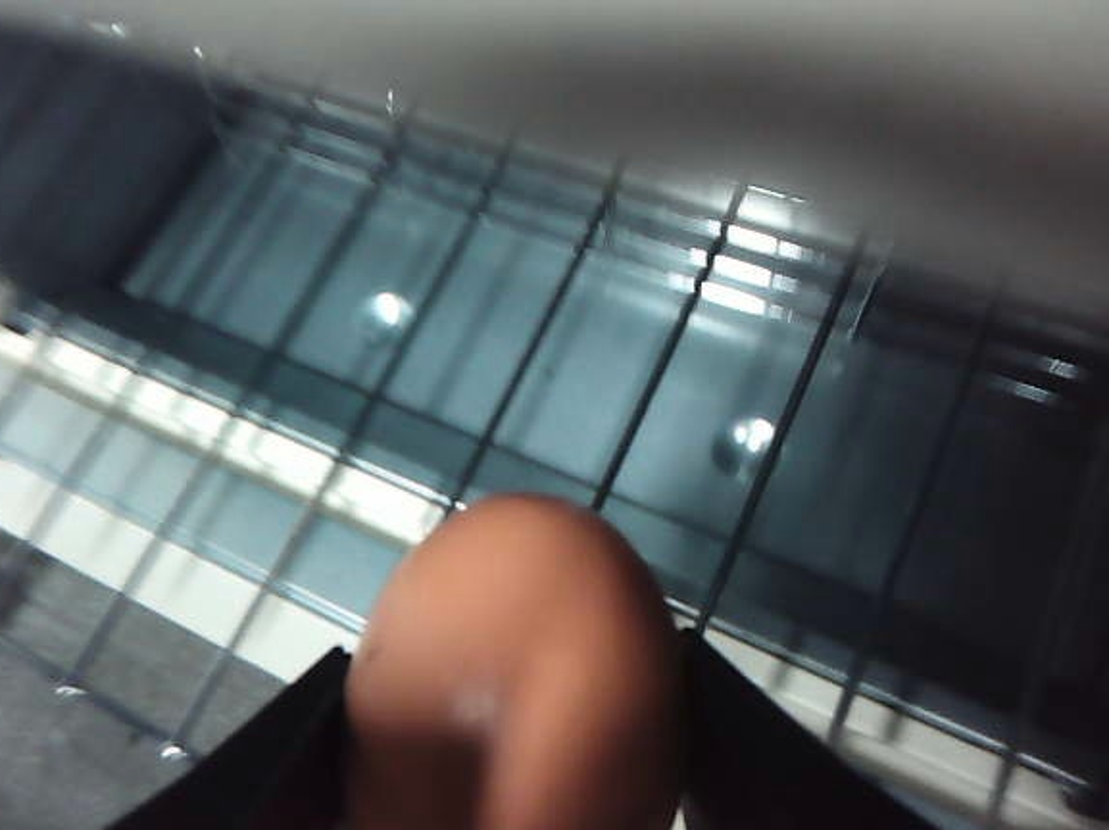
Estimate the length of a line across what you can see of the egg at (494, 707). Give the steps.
Real size ≈ 3.8 cm
Edges: (346, 707), (679, 707)
Size in the image = 679 − 346 = 333 px
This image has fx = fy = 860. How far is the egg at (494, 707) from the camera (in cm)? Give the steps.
Distance = focal length × real size / size in the image = 860 × 3.8 / 333 = 9.8 cm
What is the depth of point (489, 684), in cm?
9.2
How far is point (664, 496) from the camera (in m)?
0.205
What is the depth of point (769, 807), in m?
0.079
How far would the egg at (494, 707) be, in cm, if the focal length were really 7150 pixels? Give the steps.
Distance = focal length × real size / size in the image = 7150 × 3.8 / 333 = 81.6 cm
